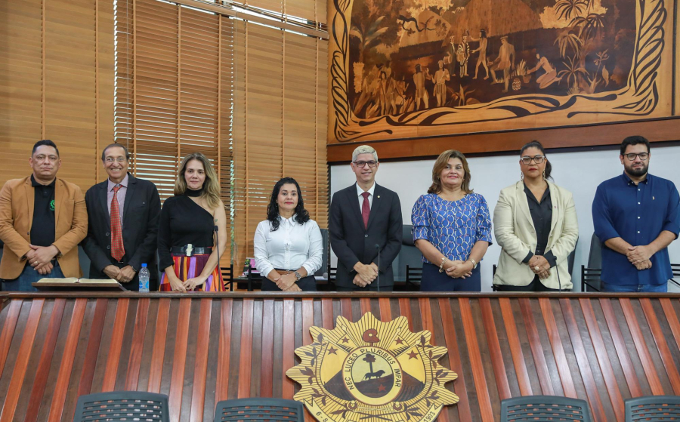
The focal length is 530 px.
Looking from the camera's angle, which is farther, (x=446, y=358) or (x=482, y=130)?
(x=482, y=130)

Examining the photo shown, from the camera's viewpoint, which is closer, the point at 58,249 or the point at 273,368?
the point at 273,368

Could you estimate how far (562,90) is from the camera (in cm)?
459

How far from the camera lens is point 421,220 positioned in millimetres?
3098

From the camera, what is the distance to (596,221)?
325 centimetres

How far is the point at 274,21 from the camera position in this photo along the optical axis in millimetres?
5438

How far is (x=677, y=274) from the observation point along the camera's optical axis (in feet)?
13.2

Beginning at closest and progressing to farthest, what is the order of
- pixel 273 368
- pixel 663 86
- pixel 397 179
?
pixel 273 368 → pixel 663 86 → pixel 397 179

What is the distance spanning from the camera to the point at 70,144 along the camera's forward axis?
4441 mm

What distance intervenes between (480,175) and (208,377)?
11.7 ft

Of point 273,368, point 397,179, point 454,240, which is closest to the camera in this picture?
point 273,368

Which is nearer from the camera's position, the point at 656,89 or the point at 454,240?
the point at 454,240

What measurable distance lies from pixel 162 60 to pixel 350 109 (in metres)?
1.94

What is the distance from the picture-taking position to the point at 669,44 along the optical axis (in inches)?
165

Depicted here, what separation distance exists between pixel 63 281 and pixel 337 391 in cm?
130

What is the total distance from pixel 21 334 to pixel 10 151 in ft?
8.66

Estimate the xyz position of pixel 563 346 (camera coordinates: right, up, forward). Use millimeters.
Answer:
(960, -585, 2287)

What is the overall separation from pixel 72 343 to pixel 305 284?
1.26 metres

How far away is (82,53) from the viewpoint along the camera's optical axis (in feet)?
14.7

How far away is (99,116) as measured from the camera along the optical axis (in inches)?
179

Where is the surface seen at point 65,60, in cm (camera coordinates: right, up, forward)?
(-228, 125, 441)

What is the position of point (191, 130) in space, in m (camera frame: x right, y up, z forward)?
(-1.41, 0.77, 5.05)

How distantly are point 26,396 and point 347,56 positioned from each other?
4.54 meters
